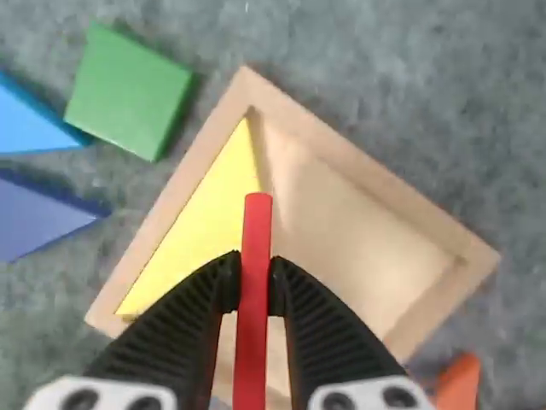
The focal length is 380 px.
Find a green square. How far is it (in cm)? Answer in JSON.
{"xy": [130, 94], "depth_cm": 13.7}
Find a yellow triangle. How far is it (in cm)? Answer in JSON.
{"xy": [206, 231], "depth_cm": 15.8}
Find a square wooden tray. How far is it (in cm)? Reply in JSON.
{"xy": [391, 254], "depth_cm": 16.0}
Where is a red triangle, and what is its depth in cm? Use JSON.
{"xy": [459, 380], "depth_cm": 16.9}
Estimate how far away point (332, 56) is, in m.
0.139
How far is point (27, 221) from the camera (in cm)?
15.2
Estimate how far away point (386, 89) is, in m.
0.142
